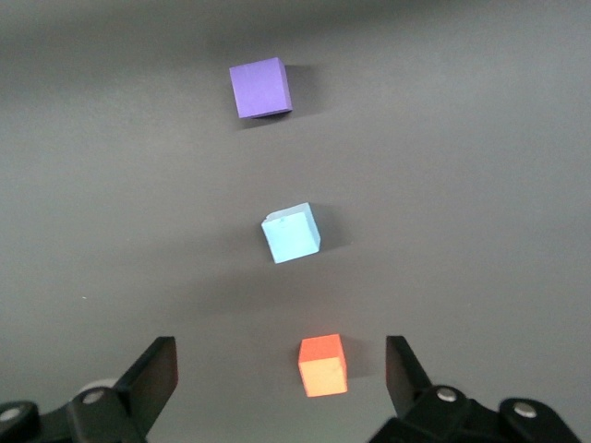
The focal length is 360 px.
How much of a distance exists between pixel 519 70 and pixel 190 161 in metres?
0.453

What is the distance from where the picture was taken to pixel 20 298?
2.020 ft

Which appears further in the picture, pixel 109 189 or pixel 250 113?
pixel 109 189

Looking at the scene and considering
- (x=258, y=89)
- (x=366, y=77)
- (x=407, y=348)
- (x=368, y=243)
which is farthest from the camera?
(x=368, y=243)

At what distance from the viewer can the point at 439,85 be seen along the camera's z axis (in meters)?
0.459

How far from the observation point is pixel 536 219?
490 mm

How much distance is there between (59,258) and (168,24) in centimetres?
40.9

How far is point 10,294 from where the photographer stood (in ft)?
2.020

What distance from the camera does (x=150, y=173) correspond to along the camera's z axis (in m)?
0.531

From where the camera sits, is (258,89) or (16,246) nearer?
(258,89)

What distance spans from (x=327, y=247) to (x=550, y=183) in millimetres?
315

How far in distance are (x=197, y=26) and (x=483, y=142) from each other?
16.15 inches

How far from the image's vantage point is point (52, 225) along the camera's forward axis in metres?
0.571

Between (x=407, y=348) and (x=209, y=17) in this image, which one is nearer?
(x=407, y=348)

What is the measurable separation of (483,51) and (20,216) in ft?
2.373

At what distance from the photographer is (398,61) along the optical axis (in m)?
0.457

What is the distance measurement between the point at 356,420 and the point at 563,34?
635 millimetres

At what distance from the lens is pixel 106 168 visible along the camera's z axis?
0.535 meters

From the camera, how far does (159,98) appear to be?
1.642ft

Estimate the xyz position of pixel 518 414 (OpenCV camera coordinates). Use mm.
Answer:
(59, 51, 95)

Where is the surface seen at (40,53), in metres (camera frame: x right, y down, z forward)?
(-0.365, -0.239, 0.501)

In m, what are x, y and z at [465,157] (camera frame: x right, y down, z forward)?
(0.226, -0.088, 0.479)

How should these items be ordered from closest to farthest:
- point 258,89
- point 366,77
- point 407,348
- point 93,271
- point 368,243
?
point 407,348, point 258,89, point 366,77, point 368,243, point 93,271
